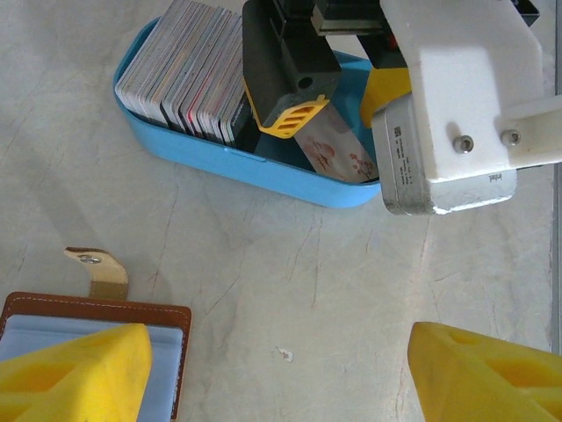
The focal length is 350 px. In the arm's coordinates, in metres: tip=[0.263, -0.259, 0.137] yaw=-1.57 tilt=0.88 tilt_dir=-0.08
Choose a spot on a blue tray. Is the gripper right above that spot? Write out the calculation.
Blue tray: pixel (277, 167)
Going straight down, the gripper lands at: (259, 355)
Gap right in the picture ≈ 0.007 m
Gap up in the picture ≈ 0.101 m
Picture right, in the arm's axes = (cos(yaw), sin(yaw)) = (cos(-1.57), sin(-1.57)) = (0.001, -1.000)
Picture up, in the arm's axes = (-sin(yaw), cos(yaw)) = (1.000, 0.001)
Move = gap right × picture right + gap up × picture up = 0.007 × (0.001, -1.000) + 0.101 × (1.000, 0.001) = (0.101, -0.007) m
New position = tip + move = (0.263, -0.259) + (0.101, -0.007) = (0.364, -0.266) m
Length of the move = √(0.101² + (-0.007)²) = 0.101 m
Lined up (within 0.02 m)? 0.101 ≥ 0.02, so no
